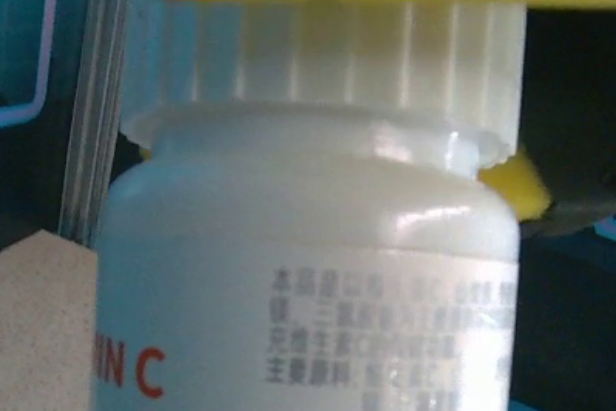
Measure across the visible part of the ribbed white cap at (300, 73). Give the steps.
Actual span ≈ 4.1 cm
Edge pixels: (126, 65), (521, 85)
Span in the image = √((521 - 126)² + (85 - 65)²) = 396 px
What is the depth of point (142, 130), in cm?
6.3
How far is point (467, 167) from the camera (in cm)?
6.0
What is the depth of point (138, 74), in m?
0.060
